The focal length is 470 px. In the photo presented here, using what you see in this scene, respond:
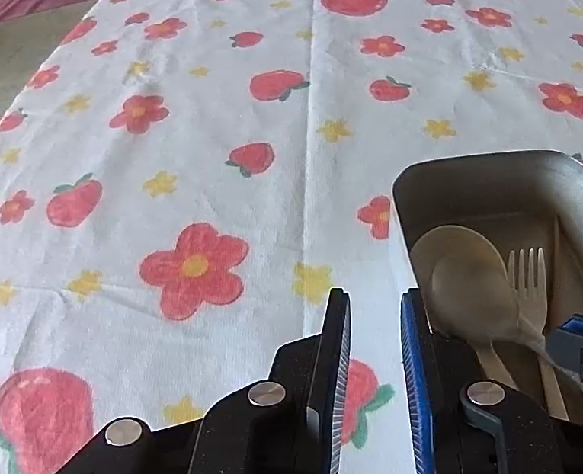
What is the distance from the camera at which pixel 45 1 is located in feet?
3.170

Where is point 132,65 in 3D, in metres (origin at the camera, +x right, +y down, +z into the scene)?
(-0.174, -0.175, 0.455)

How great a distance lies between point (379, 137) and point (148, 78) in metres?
0.243

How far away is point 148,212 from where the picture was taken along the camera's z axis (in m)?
0.319

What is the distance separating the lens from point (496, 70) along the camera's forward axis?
391 mm

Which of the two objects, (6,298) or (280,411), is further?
(6,298)

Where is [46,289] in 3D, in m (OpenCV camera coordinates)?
(-0.166, 0.038, 0.285)

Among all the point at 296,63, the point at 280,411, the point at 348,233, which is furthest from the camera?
the point at 296,63

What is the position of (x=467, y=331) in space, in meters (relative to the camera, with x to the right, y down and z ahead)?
(0.085, 0.048, 0.217)

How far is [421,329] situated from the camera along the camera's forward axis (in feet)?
0.337

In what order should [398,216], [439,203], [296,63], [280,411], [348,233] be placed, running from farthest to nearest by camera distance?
[296,63], [348,233], [439,203], [398,216], [280,411]

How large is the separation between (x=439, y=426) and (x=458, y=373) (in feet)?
0.053

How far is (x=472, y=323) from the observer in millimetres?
216

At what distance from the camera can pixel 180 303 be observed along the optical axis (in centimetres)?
27.0

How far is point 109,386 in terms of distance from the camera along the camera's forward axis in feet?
0.786

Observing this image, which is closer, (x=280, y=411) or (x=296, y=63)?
(x=280, y=411)

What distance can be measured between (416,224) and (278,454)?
0.207 meters

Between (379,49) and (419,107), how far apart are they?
4.08 inches

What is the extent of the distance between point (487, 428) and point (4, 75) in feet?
2.073

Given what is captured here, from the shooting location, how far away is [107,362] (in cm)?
24.9

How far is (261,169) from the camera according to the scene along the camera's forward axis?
13.16 inches

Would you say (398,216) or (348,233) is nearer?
(398,216)

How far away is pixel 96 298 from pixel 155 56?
293 mm
